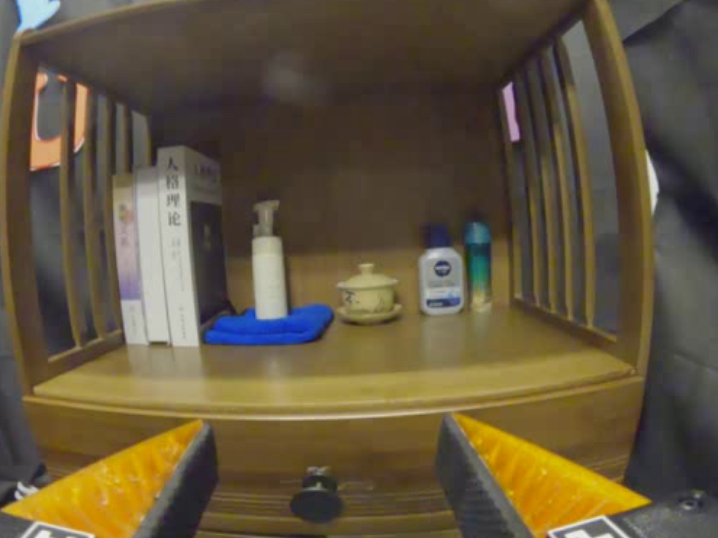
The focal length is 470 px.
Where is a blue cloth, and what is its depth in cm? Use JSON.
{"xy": [240, 329], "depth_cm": 53.8}
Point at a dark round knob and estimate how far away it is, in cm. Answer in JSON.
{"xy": [318, 503], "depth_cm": 27.8}
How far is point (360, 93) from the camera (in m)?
0.652
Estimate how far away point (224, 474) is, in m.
0.317
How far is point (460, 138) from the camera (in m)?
0.664
